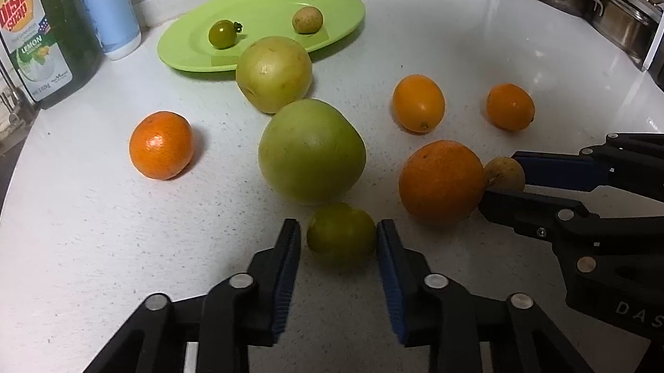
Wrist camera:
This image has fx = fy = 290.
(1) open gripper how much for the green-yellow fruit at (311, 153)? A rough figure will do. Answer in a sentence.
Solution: The physical width of the green-yellow fruit at (311, 153) comes out to 5 cm.
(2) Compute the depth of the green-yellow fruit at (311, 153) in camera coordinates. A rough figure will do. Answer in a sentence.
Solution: The green-yellow fruit at (311, 153) has a depth from the camera of 12 cm.
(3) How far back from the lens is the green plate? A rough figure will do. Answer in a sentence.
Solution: Judging by eye, the green plate is 31 cm from the camera.
